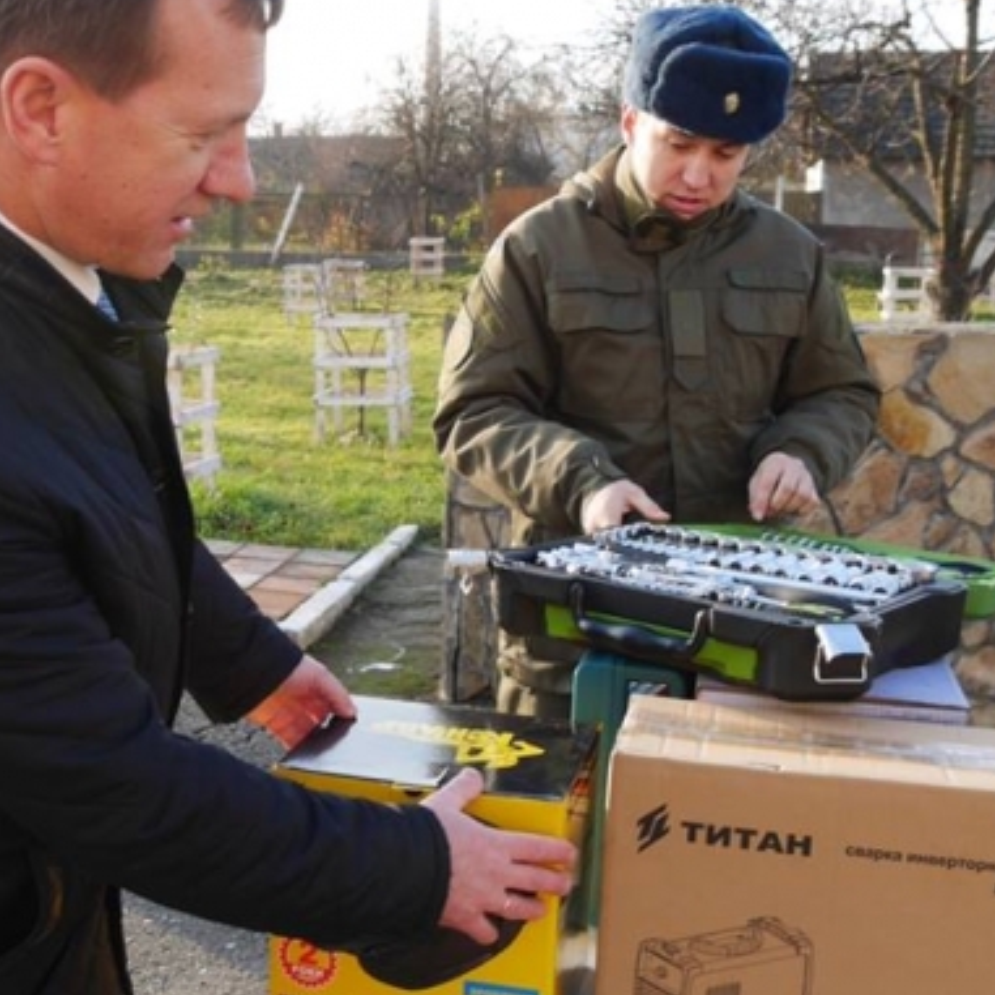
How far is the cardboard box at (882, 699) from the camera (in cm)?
173.8
